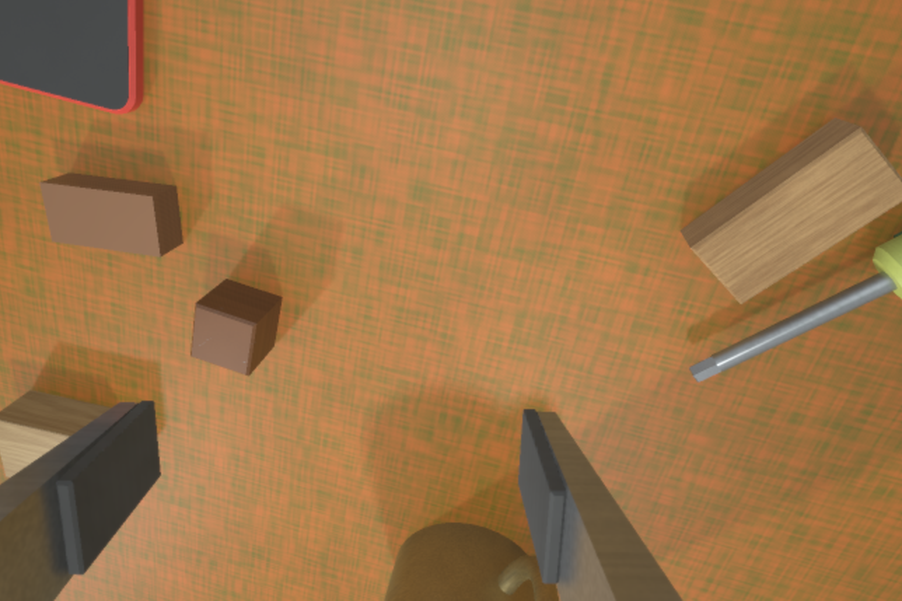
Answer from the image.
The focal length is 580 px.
wrist-cam vertical offset from the gripper axis to the spot at pixel (745, 222): 0.028 meters up
wrist-cam vertical offset from the gripper axis to the block seen at (112, 213): 0.024 meters up
wrist-cam vertical offset from the gripper axis to the block seen at (796, 209): 0.033 meters up
wrist-cam vertical offset from the gripper axis to the spot at pixel (179, 77): 0.080 meters up
distance from fingertips to the block seen at (38, 426): 0.268 meters
the block seen at (112, 213) L/R of the fingertips: Left
the block seen at (236, 327) distance from fingertips: 0.149 meters
